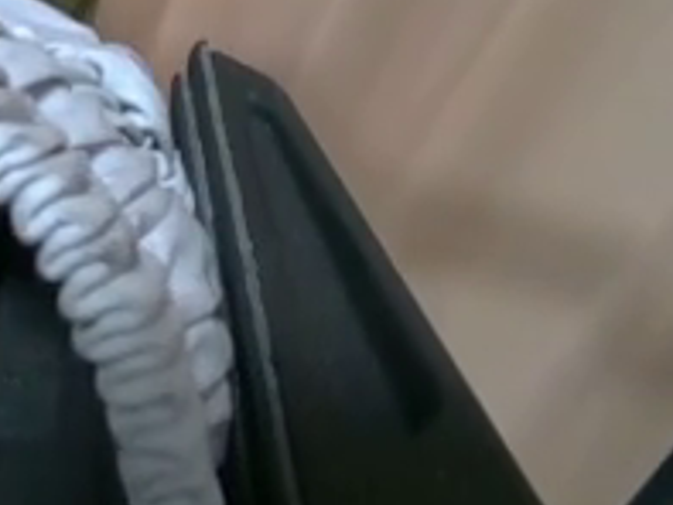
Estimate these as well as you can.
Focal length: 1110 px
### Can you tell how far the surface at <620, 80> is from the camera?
65.8 centimetres.

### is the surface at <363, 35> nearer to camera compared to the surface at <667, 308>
Yes.

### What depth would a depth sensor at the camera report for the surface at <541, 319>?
74.9 centimetres.

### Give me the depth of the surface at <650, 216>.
70.6 centimetres.

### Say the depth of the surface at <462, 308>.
74.7 centimetres.

